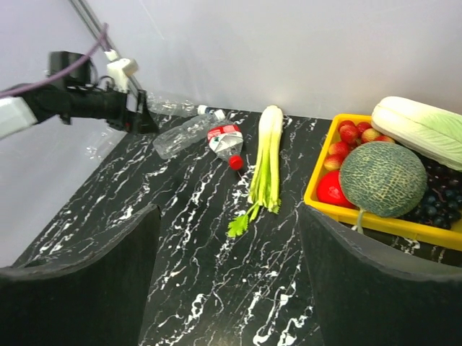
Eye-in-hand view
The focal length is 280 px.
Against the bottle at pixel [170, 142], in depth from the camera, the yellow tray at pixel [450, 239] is closer.
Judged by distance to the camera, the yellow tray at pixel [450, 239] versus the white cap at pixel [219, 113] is closer.
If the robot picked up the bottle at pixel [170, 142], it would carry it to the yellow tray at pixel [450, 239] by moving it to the right in the frame.
